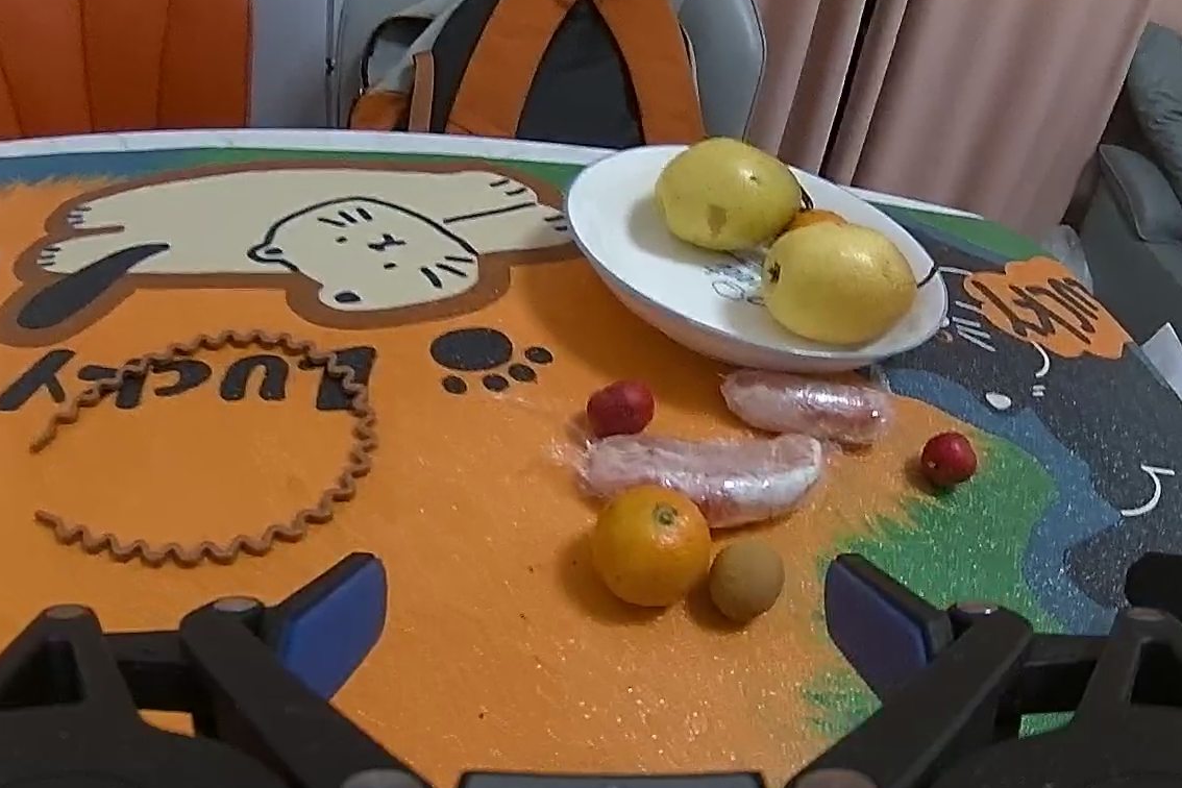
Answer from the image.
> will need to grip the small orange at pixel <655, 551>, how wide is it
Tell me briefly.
Roughly 39 mm.
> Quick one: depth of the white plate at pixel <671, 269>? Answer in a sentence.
The depth is 416 mm.
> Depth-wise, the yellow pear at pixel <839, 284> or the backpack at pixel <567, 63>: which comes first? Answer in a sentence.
I'd say the yellow pear.
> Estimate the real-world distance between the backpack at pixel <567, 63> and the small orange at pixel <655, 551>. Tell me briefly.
Estimated: 619 mm.
